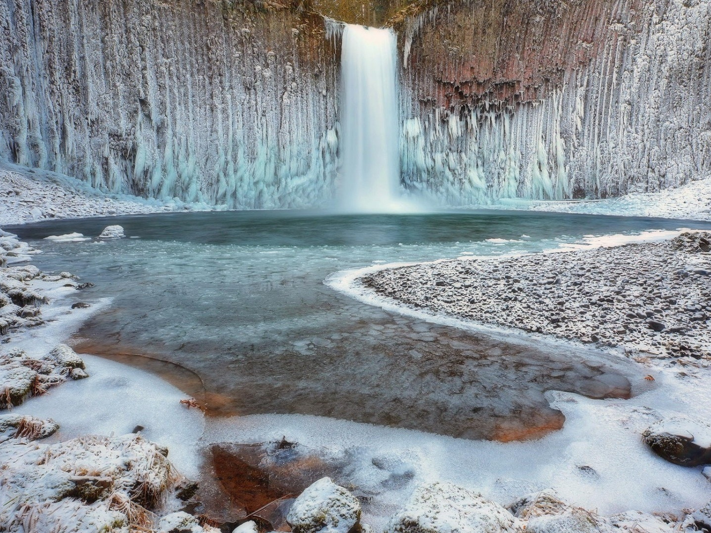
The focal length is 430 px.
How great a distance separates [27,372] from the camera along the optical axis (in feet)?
10.6

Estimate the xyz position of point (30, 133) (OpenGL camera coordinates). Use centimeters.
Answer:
(-1562, 645, -2169)

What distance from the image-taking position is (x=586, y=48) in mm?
24964

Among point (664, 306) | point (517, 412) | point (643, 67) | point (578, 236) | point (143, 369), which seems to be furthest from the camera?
point (643, 67)

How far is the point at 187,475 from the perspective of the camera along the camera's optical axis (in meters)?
2.35

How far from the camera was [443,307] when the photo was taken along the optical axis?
209 inches

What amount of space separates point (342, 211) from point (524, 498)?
2569 cm

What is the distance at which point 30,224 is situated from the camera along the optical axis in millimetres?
16449

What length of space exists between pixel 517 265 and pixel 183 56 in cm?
2526

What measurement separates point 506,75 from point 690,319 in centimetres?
2795

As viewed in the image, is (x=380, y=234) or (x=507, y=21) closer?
(x=380, y=234)

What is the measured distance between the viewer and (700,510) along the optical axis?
185cm

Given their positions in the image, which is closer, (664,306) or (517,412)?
(517,412)

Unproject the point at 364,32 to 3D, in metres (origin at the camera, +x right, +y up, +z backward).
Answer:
(0.68, 16.57, -30.37)

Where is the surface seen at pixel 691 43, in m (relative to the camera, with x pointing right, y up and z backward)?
(17.29, 11.47, -21.12)

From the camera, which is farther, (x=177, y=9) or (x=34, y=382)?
(x=177, y=9)

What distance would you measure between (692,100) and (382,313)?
25.1 metres

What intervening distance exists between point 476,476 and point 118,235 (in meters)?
13.4

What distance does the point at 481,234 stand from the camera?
1357cm

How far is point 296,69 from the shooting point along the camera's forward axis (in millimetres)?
28490

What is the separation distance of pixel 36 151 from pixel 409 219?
60.5 ft

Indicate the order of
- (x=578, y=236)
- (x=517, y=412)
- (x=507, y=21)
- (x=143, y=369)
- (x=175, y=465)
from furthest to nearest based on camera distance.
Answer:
(x=507, y=21), (x=578, y=236), (x=143, y=369), (x=517, y=412), (x=175, y=465)

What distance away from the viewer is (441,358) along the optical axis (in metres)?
3.85
